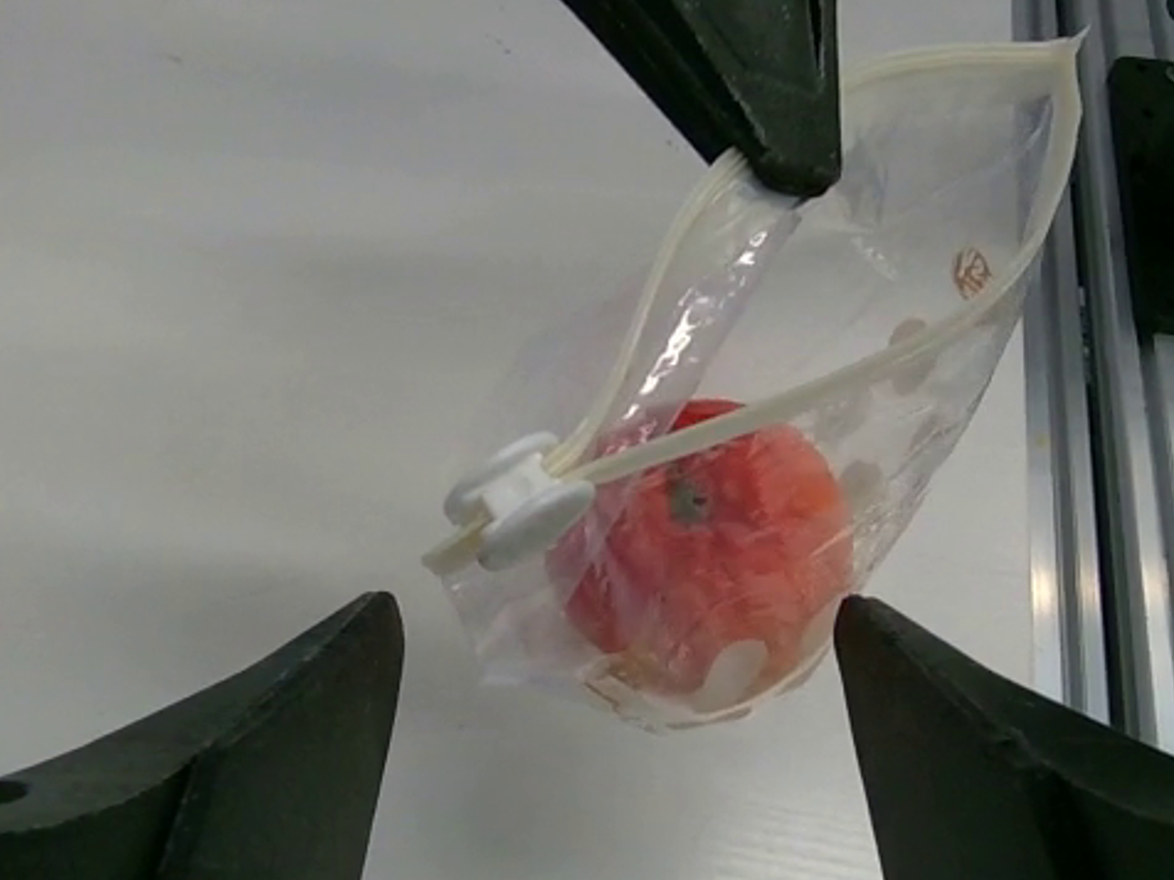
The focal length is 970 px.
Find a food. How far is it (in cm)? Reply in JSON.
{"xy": [704, 573], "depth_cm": 17.2}
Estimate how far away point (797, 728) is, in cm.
35.7
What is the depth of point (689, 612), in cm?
17.4
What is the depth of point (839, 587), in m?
0.184
